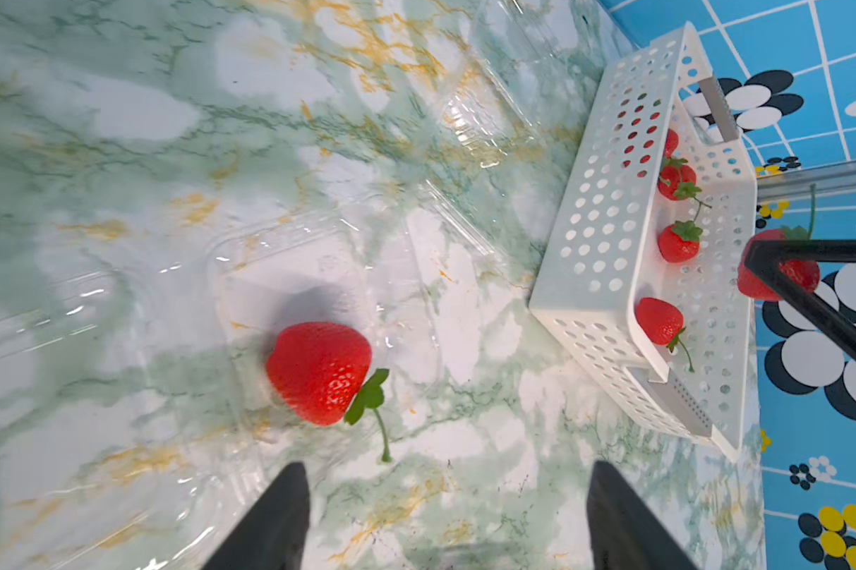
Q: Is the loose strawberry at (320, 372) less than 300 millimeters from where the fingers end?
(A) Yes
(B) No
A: (A) Yes
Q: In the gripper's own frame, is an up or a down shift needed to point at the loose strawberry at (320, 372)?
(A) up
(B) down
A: (B) down
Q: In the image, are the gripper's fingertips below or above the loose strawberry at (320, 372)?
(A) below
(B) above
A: (A) below
